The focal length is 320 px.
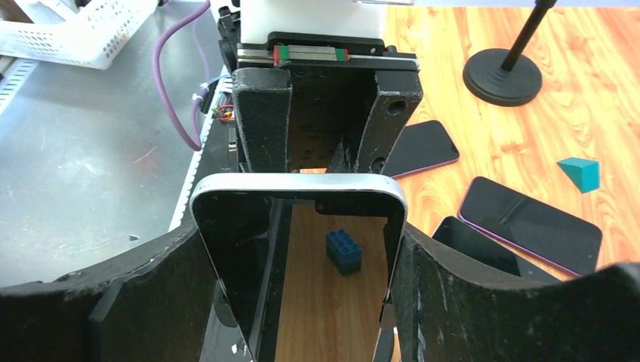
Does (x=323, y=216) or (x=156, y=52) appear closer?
(x=323, y=216)

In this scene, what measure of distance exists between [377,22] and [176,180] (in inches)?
14.65

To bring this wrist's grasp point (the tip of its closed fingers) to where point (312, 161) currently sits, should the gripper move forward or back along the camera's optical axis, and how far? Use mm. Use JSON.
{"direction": "forward", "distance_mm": 44}

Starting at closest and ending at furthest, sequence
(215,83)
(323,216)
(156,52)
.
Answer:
1. (323,216)
2. (156,52)
3. (215,83)

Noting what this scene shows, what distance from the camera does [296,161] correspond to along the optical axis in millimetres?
194

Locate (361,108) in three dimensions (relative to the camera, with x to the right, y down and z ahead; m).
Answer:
(0.020, -0.032, 0.145)

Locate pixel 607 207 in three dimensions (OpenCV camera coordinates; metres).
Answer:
(0.350, 0.035, 0.386)

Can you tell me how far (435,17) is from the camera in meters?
0.584

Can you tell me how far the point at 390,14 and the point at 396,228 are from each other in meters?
0.594

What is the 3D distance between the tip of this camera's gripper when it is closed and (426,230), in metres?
0.272

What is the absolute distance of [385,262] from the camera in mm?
114

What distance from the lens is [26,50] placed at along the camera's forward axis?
53.2 centimetres

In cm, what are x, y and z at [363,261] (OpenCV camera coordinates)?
(1.6, 2.9, 11.2)

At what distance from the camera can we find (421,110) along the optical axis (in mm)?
476

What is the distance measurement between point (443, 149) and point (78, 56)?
585 millimetres

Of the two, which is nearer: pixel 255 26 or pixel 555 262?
pixel 255 26

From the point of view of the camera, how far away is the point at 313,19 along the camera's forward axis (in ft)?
0.415

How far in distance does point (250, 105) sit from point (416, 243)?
76mm

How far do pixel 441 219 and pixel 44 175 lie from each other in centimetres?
53.3

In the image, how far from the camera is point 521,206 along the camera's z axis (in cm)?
38.4

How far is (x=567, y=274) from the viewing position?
1.142ft

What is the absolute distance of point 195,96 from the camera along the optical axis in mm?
499

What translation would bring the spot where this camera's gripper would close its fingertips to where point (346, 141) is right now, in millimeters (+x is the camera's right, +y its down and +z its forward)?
(21, -38, 19)

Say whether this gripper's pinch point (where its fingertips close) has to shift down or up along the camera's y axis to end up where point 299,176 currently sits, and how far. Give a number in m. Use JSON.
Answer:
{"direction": "up", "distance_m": 0.019}

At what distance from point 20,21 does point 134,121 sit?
232 mm

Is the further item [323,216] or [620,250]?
[620,250]

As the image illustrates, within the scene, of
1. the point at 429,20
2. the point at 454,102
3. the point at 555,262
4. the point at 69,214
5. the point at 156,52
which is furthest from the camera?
the point at 429,20
